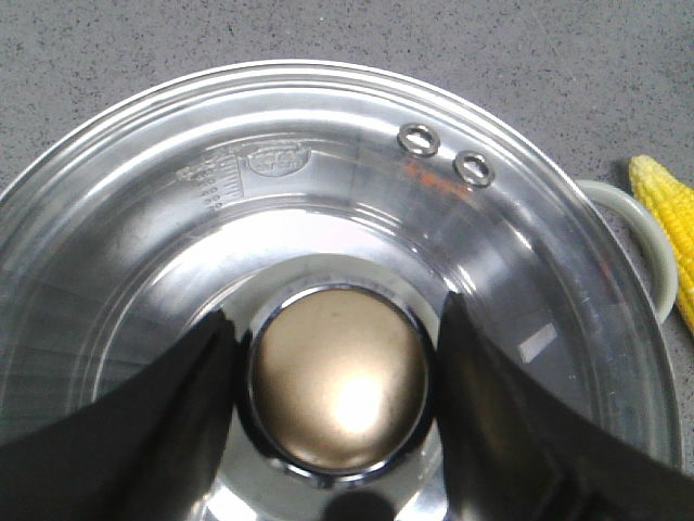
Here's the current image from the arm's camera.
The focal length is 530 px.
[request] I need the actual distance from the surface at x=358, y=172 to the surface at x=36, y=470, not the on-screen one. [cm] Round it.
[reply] 18 centimeters
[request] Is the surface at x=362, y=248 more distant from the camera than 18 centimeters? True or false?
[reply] True
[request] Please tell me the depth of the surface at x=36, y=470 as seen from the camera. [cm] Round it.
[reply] 6 centimeters
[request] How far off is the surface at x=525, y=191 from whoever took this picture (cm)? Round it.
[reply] 21 centimeters
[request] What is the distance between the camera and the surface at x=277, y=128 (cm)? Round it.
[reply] 21 centimeters
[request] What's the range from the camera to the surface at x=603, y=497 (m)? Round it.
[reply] 0.06 meters
